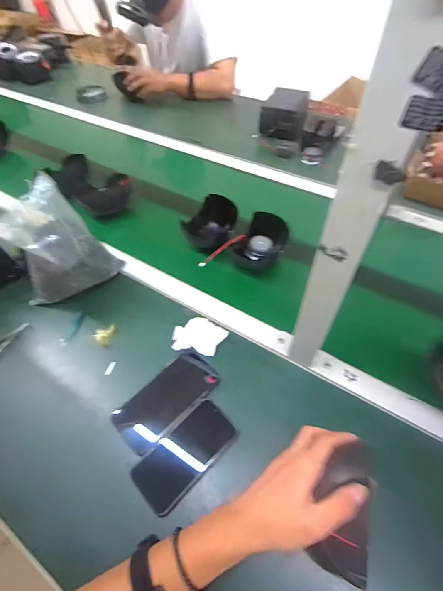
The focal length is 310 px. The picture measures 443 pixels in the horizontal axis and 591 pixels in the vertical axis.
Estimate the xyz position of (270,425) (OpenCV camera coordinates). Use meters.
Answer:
(0.079, 0.213, 0.510)

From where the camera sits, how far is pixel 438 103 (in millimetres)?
192

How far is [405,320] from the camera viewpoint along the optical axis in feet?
2.265

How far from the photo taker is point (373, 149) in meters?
0.227

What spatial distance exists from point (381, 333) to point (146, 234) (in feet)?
2.033

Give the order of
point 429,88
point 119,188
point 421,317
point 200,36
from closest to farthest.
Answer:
1. point 429,88
2. point 421,317
3. point 119,188
4. point 200,36

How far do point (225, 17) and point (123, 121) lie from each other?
52.1 centimetres

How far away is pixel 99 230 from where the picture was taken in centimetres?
76.2

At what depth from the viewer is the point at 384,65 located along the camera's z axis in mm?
192

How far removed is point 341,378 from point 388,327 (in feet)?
0.983

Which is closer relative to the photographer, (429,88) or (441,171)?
(429,88)

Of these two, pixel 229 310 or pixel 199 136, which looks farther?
pixel 199 136

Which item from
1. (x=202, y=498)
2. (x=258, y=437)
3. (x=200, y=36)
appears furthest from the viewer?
(x=200, y=36)

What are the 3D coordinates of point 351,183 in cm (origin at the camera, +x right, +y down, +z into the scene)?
(10.6, -9.2, 25.5)

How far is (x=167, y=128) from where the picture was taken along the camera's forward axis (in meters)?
1.282

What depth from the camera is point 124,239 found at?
2.591ft

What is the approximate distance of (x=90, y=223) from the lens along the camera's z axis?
2.449ft

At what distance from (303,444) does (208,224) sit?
489 millimetres

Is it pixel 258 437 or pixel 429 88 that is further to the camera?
pixel 258 437

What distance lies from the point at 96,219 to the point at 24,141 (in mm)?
502

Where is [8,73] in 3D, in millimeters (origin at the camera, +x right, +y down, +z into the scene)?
(-938, -977, 1373)

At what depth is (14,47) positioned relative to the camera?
130.9 cm

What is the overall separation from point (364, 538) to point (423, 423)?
191 mm
